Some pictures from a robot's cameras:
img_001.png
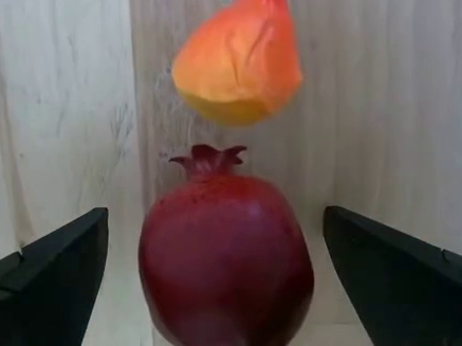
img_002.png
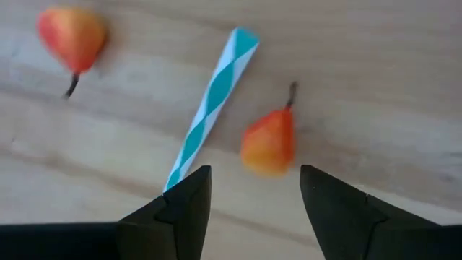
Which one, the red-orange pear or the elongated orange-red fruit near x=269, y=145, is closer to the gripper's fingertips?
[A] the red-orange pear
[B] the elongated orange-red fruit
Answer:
B
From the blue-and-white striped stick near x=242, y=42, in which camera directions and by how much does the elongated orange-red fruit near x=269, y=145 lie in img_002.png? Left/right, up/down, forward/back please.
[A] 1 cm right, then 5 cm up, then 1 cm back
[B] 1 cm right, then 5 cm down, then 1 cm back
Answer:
B
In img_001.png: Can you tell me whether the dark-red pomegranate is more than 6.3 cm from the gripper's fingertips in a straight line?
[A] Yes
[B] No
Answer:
B
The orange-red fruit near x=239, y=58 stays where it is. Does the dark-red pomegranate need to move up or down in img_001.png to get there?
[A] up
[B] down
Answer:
A
